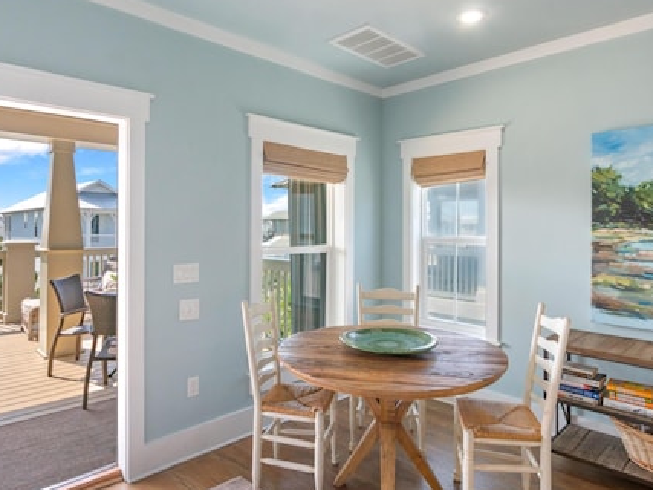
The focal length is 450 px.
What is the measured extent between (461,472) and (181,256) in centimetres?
206

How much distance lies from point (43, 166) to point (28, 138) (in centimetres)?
139

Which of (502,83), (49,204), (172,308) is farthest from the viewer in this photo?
(49,204)

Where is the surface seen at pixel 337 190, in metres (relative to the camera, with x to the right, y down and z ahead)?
(0.10, -0.48, 3.91)

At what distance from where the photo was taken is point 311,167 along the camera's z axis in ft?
11.6

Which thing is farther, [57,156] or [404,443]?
[57,156]

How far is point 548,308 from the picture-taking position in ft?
10.2

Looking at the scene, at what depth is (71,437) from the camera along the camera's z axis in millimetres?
3180

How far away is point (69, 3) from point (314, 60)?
1641mm

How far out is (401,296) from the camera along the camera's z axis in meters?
3.22

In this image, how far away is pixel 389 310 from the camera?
126 inches

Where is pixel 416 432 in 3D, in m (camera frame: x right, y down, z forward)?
(0.62, 1.28, 3.05)

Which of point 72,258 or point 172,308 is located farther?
point 72,258

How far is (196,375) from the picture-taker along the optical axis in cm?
290

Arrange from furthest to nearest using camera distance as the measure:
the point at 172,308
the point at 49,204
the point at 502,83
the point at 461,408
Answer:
the point at 49,204 > the point at 502,83 > the point at 172,308 > the point at 461,408

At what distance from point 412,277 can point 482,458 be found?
5.20 feet

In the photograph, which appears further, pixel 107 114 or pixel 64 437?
pixel 64 437

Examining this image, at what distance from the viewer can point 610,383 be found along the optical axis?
2.51 meters

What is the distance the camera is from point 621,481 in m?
2.48

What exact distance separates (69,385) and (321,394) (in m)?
2.85

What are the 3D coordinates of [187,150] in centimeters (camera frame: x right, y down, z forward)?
(-86, -59, 281)

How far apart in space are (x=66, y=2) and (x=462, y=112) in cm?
272

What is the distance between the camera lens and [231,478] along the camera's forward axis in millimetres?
2610
